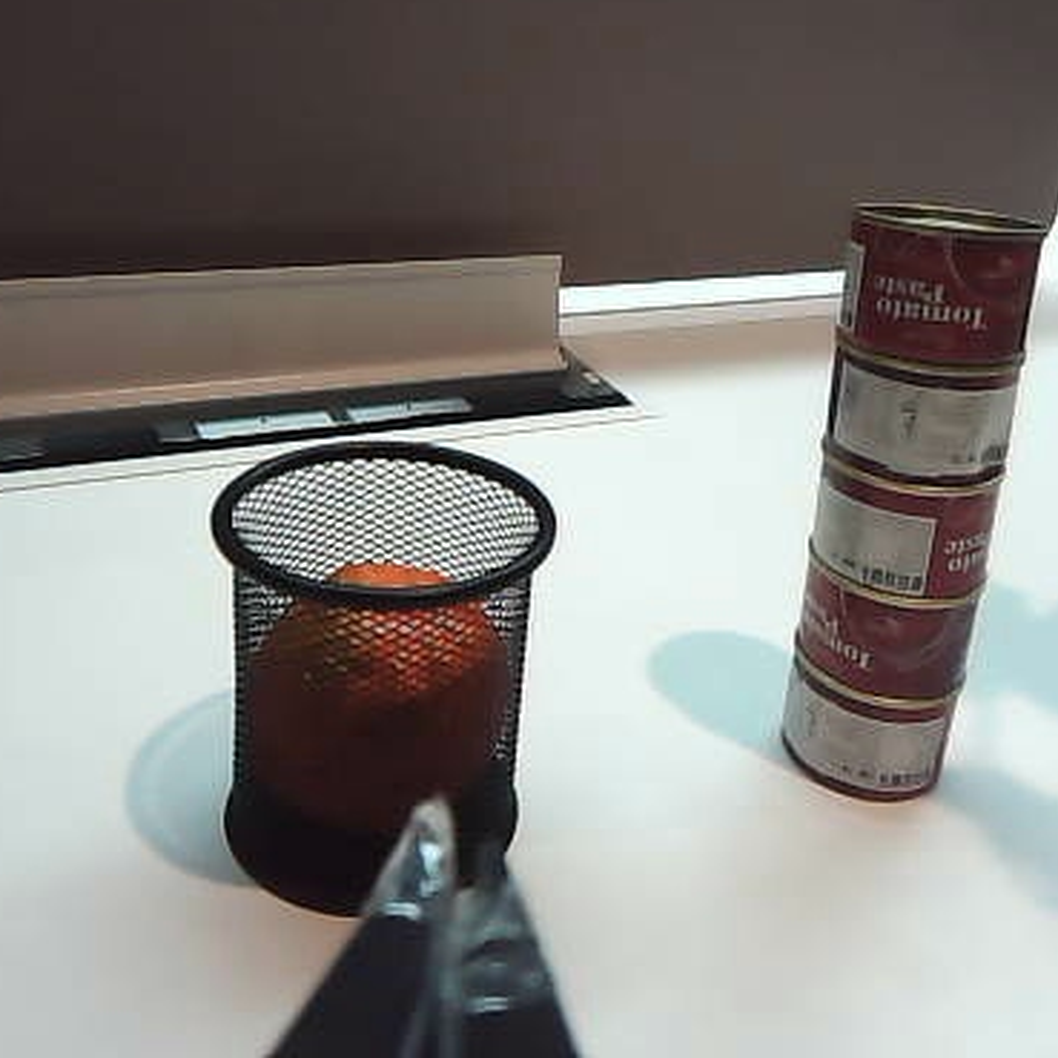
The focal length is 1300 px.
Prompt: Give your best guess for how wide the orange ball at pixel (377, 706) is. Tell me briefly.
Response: Around 2.6 inches across.

